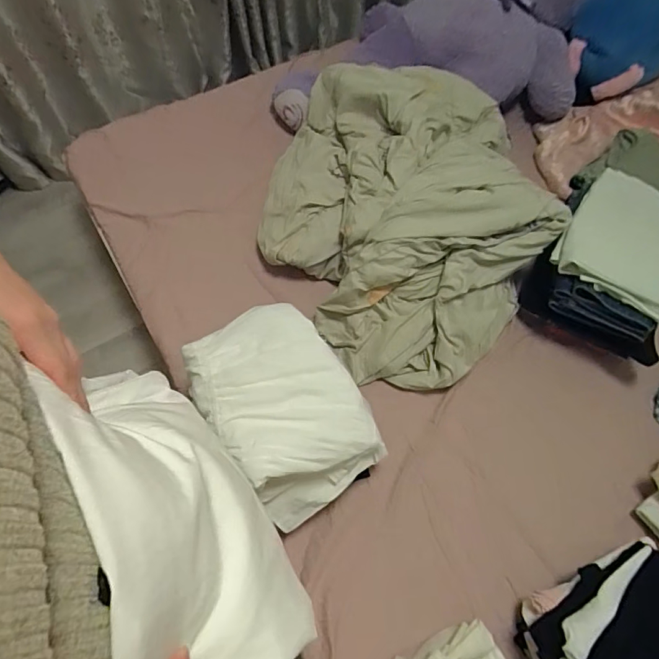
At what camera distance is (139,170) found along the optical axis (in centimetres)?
125.1

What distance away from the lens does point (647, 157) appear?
46.88 inches

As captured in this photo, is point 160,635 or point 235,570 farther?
point 235,570

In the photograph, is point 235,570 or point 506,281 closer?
point 235,570

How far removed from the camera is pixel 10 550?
6.71 inches

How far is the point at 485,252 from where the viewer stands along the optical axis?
94.9 cm

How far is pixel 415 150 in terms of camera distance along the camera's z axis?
1.002m

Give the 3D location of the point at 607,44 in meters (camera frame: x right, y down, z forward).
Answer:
(0.796, -0.814, 1.301)

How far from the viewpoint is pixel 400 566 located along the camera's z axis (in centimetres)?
90.7

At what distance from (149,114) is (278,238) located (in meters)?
0.627

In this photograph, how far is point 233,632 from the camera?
0.302 m

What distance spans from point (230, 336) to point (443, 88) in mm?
805

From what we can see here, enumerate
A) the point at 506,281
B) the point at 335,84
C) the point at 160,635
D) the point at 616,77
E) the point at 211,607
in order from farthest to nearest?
the point at 616,77 → the point at 335,84 → the point at 506,281 → the point at 211,607 → the point at 160,635

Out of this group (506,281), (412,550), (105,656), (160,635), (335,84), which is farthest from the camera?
(335,84)

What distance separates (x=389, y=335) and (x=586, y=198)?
0.538 metres

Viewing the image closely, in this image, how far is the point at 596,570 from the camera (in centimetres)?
76.9

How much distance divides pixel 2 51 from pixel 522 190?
4.760ft

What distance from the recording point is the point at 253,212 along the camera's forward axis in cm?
117.4

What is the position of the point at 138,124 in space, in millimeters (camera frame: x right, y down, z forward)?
(-552, -594, 1328)

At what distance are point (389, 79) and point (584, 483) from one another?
1.007 metres

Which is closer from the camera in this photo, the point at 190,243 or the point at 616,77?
the point at 190,243

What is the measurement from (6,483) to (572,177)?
140.3 centimetres

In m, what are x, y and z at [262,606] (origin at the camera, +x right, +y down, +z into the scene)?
(-0.047, 0.197, 0.326)
